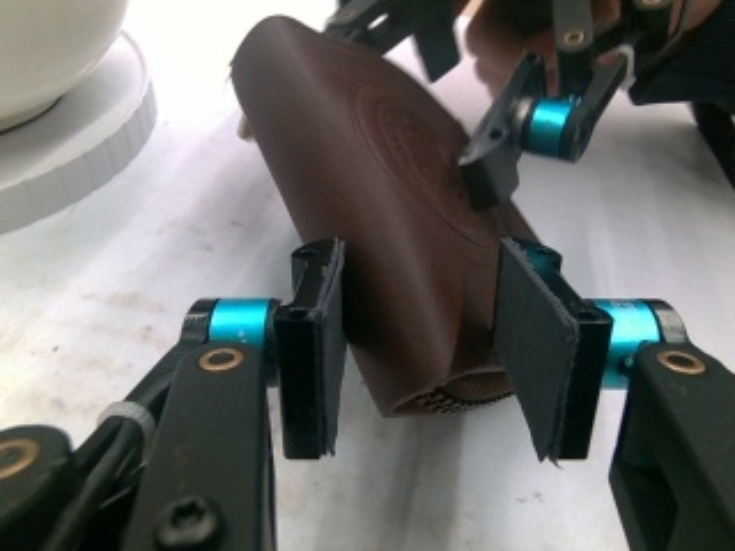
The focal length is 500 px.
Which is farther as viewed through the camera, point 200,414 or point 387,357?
point 387,357

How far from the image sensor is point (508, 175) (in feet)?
0.44

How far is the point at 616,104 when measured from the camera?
0.30m

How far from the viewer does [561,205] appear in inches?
8.56

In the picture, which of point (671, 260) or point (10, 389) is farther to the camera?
point (671, 260)

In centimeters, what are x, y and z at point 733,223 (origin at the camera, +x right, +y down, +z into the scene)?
(17.6, -2.5, 23.4)

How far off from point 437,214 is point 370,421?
59mm

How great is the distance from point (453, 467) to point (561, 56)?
0.12 m

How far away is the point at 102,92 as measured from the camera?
19.0cm

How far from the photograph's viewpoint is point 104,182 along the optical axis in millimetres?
174

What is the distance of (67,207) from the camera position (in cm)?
16.4

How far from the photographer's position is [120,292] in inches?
5.73

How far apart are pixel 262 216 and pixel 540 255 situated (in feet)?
0.38

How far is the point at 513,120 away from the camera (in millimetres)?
134

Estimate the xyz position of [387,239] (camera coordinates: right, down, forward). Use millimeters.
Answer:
(4, -7, 96)

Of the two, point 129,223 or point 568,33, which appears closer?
point 568,33

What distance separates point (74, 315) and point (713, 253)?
245 mm

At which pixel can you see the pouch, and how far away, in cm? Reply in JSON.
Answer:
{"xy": [384, 173], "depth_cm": 10.4}
